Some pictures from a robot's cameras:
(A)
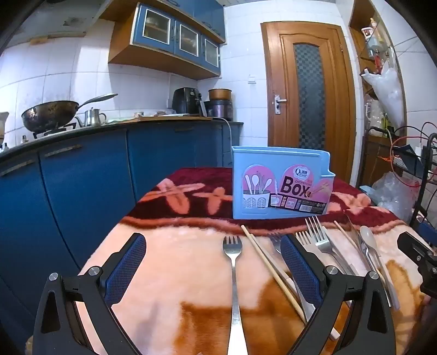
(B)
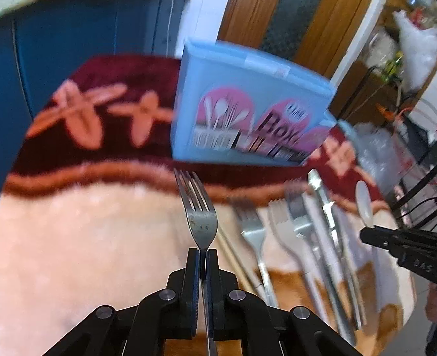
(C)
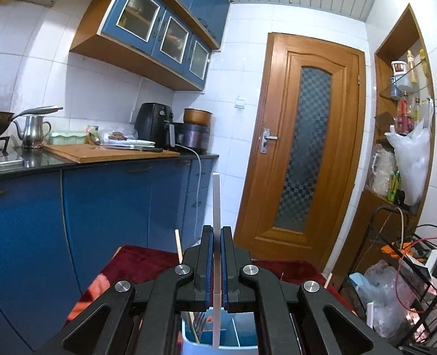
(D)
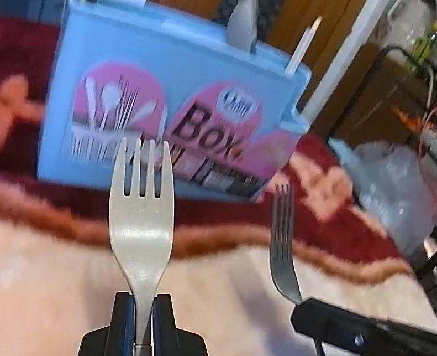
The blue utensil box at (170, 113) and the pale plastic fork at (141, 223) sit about 4 in from each other.
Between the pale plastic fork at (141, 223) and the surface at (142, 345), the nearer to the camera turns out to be the surface at (142, 345).
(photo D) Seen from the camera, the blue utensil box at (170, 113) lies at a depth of 8 in.
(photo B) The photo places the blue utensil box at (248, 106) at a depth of 7 in.
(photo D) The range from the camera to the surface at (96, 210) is 8 in.
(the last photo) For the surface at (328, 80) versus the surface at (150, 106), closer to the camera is the surface at (150, 106).
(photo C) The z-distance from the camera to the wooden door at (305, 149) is 52 in.
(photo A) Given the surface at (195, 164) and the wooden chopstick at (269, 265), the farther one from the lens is the surface at (195, 164).
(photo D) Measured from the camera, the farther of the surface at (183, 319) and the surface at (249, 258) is the surface at (249, 258).
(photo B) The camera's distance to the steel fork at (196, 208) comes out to 5 in.
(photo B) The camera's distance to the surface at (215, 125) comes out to 7 in.
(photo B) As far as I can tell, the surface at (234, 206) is 7 in from the camera.
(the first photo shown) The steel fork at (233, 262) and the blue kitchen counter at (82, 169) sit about 23 in from each other.
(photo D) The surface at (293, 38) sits 56 in from the camera.
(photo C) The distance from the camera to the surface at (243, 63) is 56 in.
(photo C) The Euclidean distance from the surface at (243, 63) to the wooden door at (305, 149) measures 34 in.
